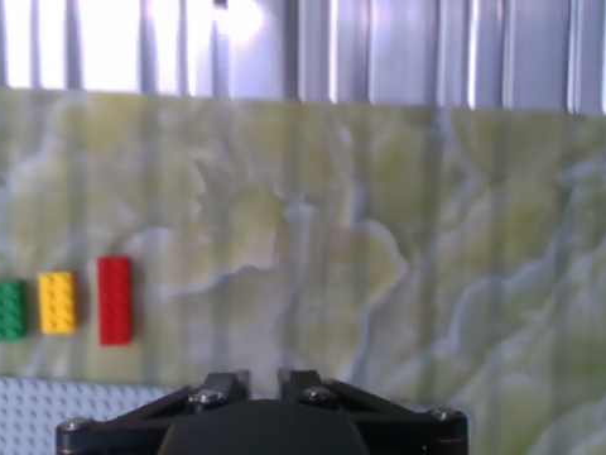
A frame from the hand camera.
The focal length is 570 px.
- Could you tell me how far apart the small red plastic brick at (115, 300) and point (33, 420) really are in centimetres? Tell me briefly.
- approx 8.2 cm
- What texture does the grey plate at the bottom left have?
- Rows of small raised studs.
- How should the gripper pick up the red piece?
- Grip it gently across its narrow sides.
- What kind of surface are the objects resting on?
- They are on a flat surface with a marbled, yellowish-green and white pattern.
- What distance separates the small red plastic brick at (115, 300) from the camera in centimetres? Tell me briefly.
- 31.1 cm, roughly.
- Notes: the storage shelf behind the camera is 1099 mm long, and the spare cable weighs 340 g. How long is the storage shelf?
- 1099 mm
